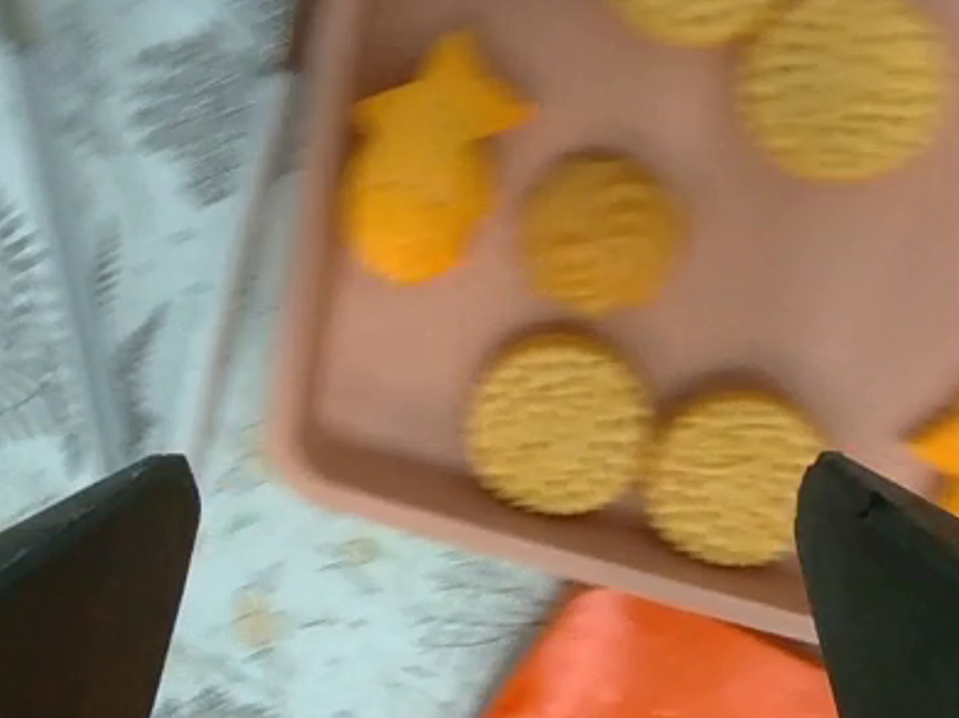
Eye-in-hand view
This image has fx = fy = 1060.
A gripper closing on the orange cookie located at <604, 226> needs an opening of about 4 cm.
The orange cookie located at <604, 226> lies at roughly 26 cm from the camera.
